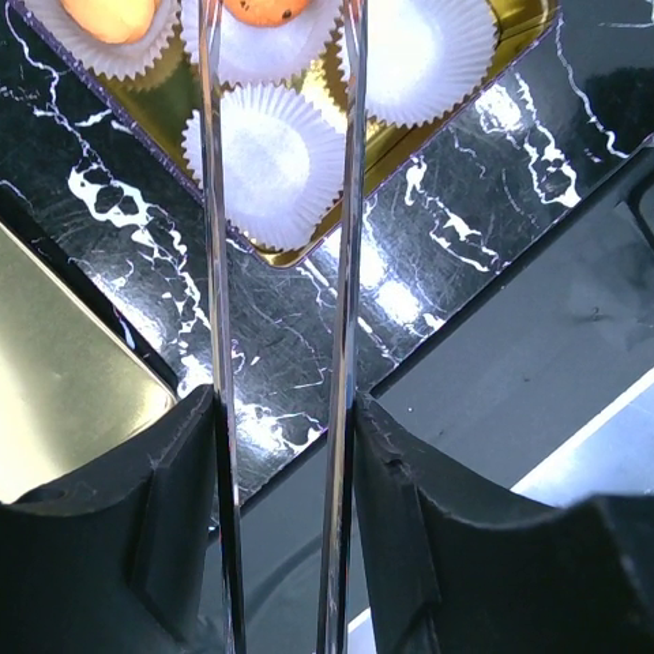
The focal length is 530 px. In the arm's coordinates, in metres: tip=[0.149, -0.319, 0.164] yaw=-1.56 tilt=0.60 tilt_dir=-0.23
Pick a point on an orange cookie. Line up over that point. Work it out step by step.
Orange cookie: pixel (113, 21)
Spot straight below the gripper: (243, 289)
Offset right in the image ≈ -0.057 m
Offset up in the image ≈ 0.125 m
Image right, in the arm's axes = (cos(yaw), sin(yaw)) = (cos(-1.56), sin(-1.56)) = (0.011, -1.000)
Image up, in the arm's axes = (-sin(yaw), cos(yaw)) = (1.000, 0.011)
Move = offset right × image right + offset up × image up = -0.057 × (0.011, -1.000) + 0.125 × (1.000, 0.011) = (0.124, 0.058) m
New position = tip + move = (0.149, -0.319) + (0.124, 0.058) = (0.273, -0.261) m
Length of the move = √(0.124² + 0.058²) = 0.137 m
Lined up to begin with (within 0.02 m)? 0.137 ≥ 0.02, so no
